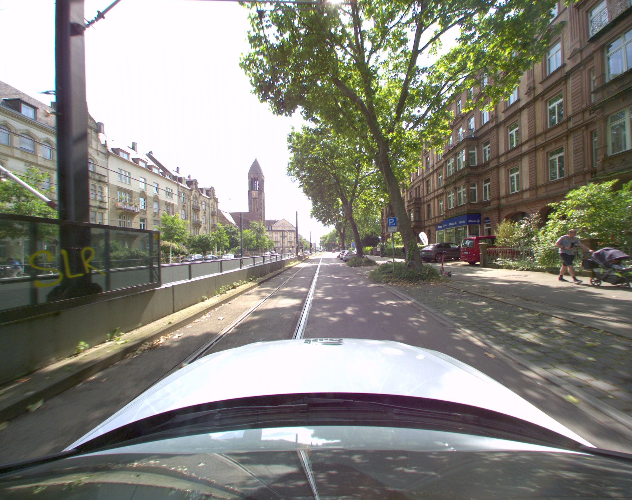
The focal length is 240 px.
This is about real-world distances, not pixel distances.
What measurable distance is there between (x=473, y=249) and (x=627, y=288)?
946cm

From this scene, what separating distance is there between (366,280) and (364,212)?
4007 centimetres

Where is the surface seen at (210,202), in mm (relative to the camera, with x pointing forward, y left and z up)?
(64566, 29960, 12544)

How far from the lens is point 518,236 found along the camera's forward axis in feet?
45.2

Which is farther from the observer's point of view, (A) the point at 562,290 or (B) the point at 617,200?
(B) the point at 617,200

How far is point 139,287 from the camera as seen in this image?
4.44 meters

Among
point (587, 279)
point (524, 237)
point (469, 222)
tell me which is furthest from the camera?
point (469, 222)

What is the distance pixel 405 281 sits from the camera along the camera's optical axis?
10139mm

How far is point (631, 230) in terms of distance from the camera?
30.0ft

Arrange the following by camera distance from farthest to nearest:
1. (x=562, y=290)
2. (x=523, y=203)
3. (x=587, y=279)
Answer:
(x=523, y=203), (x=587, y=279), (x=562, y=290)

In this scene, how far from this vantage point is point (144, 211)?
40625 mm

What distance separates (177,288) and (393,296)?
6198 millimetres

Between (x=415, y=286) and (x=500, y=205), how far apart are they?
18.3m

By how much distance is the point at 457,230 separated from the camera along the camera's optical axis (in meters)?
27.9

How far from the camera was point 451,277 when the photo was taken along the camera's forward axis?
10.7 meters

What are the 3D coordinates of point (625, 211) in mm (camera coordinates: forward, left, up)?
(8758, -11299, 1344)

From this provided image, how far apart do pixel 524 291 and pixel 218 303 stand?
901 cm

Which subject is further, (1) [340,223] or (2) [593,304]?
(1) [340,223]

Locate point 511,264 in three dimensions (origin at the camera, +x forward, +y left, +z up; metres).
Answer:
(12.83, -10.37, -0.86)

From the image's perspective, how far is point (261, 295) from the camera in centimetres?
833

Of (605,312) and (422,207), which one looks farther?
(422,207)

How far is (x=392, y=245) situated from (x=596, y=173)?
75.0 feet

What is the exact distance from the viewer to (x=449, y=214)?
1084 inches
